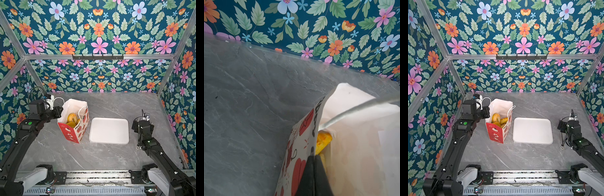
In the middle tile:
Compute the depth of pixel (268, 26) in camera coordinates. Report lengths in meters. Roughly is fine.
0.43m
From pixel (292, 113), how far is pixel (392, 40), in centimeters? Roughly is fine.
57cm
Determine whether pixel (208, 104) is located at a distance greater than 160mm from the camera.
yes
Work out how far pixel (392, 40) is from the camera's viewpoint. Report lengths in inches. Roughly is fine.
19in
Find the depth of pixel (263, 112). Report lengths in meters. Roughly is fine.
0.36m
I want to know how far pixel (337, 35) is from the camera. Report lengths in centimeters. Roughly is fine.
46cm
